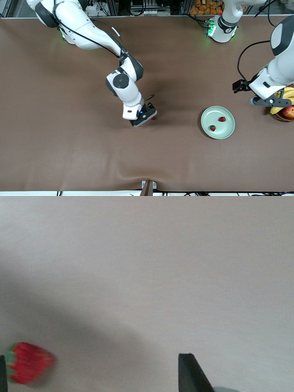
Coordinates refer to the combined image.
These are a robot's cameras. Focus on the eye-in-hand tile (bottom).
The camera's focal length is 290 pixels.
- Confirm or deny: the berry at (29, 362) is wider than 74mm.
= No
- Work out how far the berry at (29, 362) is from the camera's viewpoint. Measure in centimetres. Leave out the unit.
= 23.4
